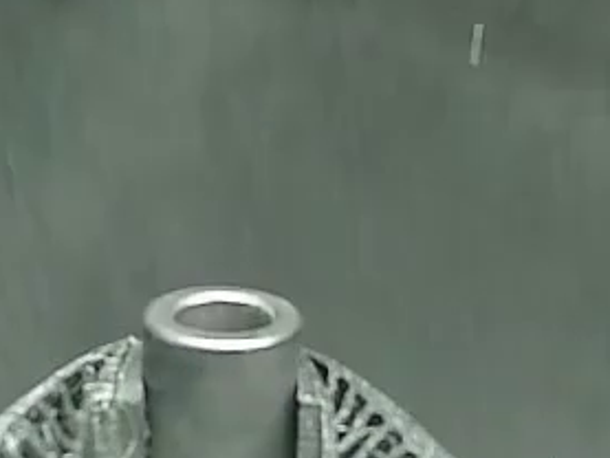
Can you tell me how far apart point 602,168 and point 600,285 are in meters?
0.033

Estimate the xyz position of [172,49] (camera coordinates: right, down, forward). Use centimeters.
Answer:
(-3.9, -5.4, 29.5)

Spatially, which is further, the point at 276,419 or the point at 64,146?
the point at 64,146

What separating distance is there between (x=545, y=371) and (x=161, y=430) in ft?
0.614

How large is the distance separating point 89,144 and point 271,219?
0.060 meters

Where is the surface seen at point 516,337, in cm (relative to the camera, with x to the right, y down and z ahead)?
(6.1, 3.1, 28.8)

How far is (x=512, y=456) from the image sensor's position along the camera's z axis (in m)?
0.288

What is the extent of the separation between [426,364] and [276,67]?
9.7 cm

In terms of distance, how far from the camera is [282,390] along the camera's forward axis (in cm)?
12.2

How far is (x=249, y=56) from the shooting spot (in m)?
0.293

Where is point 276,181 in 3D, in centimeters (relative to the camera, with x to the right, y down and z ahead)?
(-0.8, -1.4, 29.2)

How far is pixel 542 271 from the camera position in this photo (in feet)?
0.942

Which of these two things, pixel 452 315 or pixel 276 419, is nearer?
pixel 276 419

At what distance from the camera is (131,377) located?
4.90 inches

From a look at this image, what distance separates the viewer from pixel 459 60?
0.947ft

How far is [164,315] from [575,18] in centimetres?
20.0

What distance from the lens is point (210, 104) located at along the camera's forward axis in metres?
0.294

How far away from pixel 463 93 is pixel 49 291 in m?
0.136

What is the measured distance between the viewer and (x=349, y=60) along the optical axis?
291 millimetres

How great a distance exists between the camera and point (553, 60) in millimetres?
287
